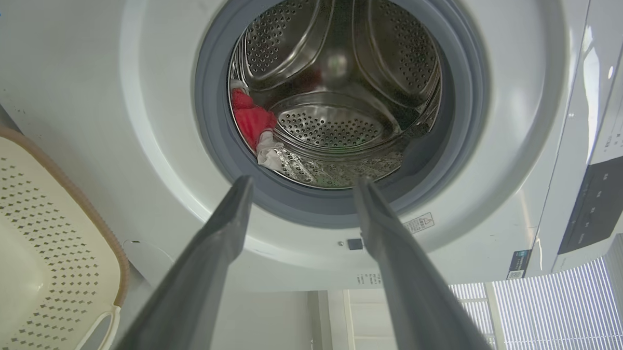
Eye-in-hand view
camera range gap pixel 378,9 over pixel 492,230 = 18.6cm
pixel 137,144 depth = 34.2cm
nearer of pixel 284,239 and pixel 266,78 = Pixel 284,239
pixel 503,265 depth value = 38.1cm
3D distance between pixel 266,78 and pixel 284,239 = 43.2cm
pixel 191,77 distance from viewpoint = 30.2cm
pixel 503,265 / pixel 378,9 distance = 53.5cm
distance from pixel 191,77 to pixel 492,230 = 43.9cm
